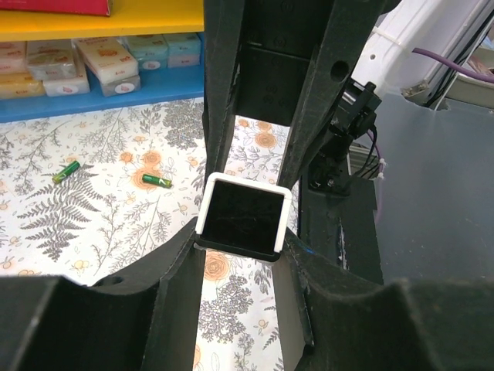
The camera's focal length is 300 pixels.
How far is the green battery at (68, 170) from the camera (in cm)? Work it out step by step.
Actual span ≈ 4.3 cm
Edges: (54, 182), (78, 163)
Span in the image = √((78 - 54)² + (182 - 163)²) = 31 px
Distance = focal length · actual span / span in the image = 300 · 4.3 / 31 = 41.6 cm
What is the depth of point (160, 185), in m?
0.454
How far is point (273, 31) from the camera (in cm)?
15.3
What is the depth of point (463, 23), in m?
0.601
